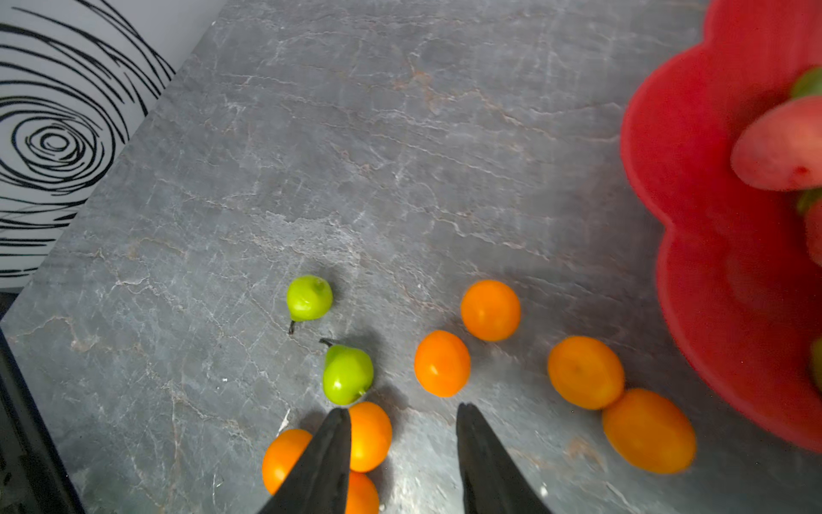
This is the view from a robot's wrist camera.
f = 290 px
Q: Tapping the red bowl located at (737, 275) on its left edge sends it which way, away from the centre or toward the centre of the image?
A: away from the centre
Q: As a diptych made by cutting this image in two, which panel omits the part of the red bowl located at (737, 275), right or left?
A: left
